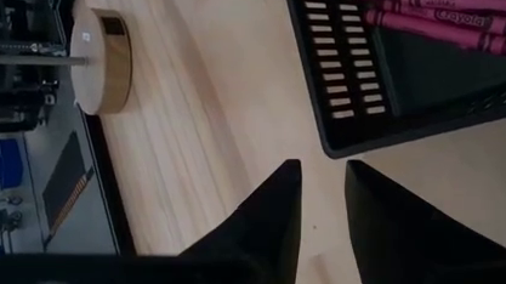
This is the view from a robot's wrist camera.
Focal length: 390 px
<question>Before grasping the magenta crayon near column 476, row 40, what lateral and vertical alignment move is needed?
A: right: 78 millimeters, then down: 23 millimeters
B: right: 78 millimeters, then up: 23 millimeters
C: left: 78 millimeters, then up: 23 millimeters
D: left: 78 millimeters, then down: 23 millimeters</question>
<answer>B: right: 78 millimeters, then up: 23 millimeters</answer>
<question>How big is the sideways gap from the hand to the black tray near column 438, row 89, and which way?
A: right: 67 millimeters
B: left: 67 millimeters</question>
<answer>A: right: 67 millimeters</answer>
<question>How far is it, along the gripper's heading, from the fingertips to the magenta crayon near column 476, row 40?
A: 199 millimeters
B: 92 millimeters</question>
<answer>B: 92 millimeters</answer>
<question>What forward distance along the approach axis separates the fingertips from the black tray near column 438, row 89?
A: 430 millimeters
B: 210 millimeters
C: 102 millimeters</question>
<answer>C: 102 millimeters</answer>
